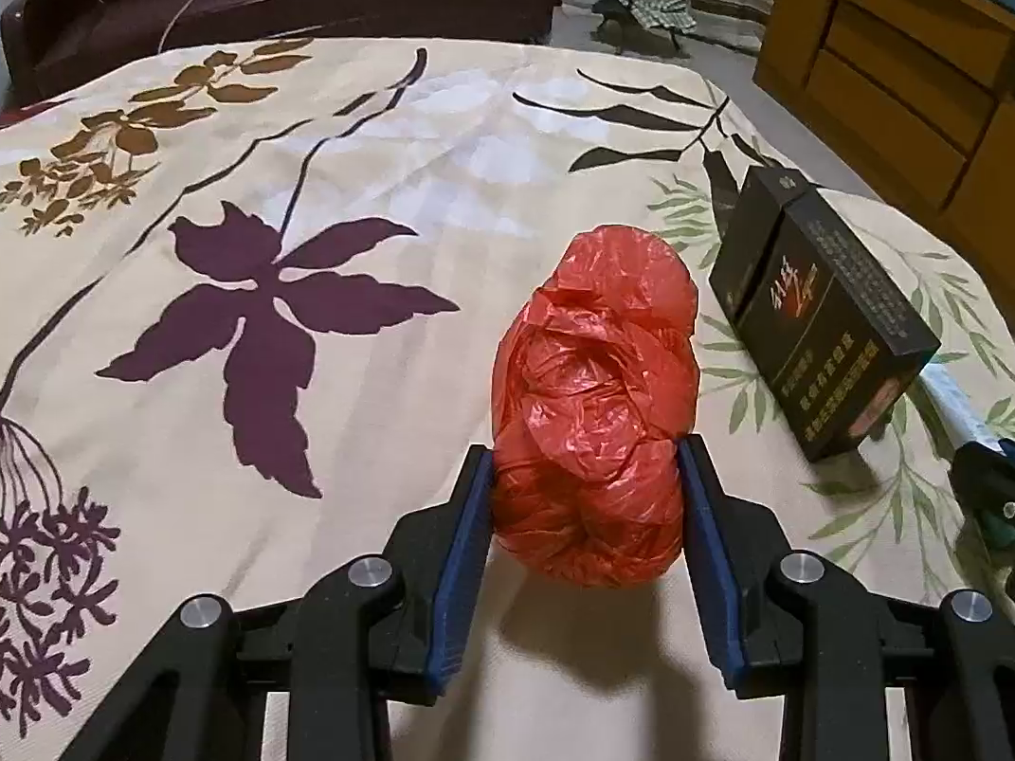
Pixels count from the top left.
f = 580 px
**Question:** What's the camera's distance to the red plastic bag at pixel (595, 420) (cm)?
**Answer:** 10.6 cm

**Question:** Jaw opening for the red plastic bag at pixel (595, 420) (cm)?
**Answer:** 4.2 cm

